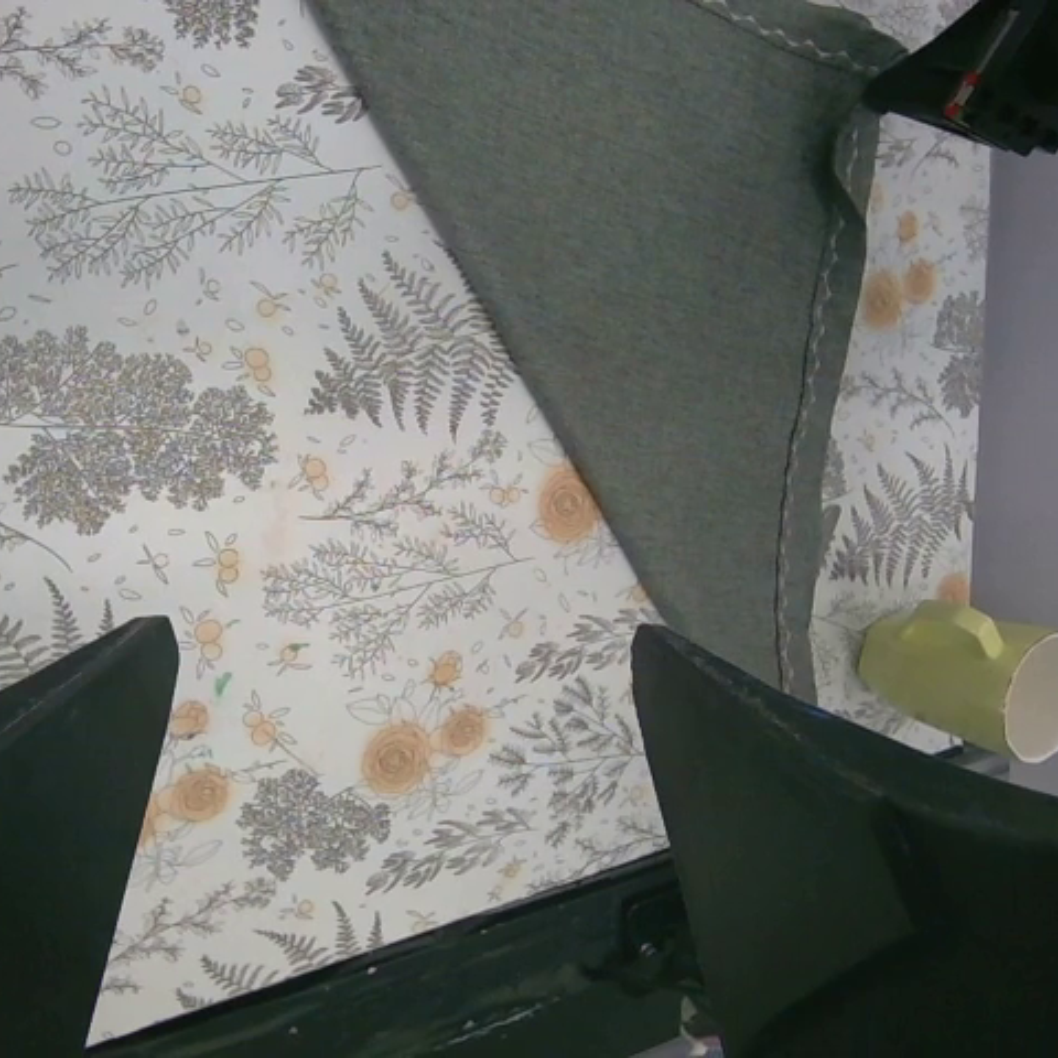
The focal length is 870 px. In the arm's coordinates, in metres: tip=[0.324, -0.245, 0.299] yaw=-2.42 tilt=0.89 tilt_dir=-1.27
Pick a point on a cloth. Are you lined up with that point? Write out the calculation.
Cloth: pixel (642, 175)
Going straight down, the gripper lands at: (132, 526)
Offset right in the image: about 0.278 m
Offset up in the image: about 0.192 m
Image right, in the arm's axes = (cos(yaw), sin(yaw)) = (cos(-2.42), sin(-2.42)) = (-0.751, -0.661)
Image up, in the arm's axes = (-sin(yaw), cos(yaw)) = (0.661, -0.751)
Move = offset right * image right + offset up * image up = 0.278 * (-0.751, -0.661) + 0.192 * (0.661, -0.751) = (-0.082, -0.328) m
Target = tip + move = (0.324, -0.245) + (-0.082, -0.328) = (0.242, -0.573) m
Length of the move = sqrt((-0.082)^2 + (-0.328)^2) = 0.338 m
Lined up (within 0.02 m)? 0.338 >= 0.02, so no
